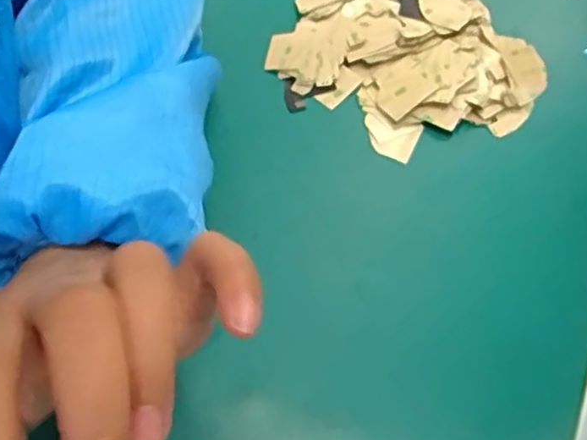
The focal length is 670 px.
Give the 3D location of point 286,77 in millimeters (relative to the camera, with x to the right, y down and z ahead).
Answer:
(-5, -84, 397)

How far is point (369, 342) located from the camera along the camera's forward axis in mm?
327

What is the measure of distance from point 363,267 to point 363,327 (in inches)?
1.21

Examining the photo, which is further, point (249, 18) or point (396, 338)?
point (249, 18)

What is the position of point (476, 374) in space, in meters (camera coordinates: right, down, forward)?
(0.083, 0.071, 0.319)

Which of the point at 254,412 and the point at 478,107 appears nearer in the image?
the point at 254,412

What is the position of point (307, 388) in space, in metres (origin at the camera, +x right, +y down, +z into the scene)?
(0.006, 0.079, 0.317)

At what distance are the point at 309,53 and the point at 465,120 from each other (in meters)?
0.098

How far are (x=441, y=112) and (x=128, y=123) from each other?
0.194 m

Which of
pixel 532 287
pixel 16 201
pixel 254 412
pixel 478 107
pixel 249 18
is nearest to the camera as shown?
pixel 16 201

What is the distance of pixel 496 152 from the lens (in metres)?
0.385

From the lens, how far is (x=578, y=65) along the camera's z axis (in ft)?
1.402

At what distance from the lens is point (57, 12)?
307mm

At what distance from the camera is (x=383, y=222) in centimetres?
35.6

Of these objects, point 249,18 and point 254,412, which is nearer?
point 254,412

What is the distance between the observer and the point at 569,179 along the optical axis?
0.378 meters

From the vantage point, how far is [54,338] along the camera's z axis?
15.2 cm

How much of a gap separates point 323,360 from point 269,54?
189 millimetres

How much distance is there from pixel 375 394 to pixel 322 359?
0.094 feet

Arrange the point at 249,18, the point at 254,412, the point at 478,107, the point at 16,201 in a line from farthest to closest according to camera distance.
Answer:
the point at 249,18
the point at 478,107
the point at 254,412
the point at 16,201

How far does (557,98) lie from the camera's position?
41.1 cm

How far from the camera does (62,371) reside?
0.491 ft

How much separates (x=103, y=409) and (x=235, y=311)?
45 mm
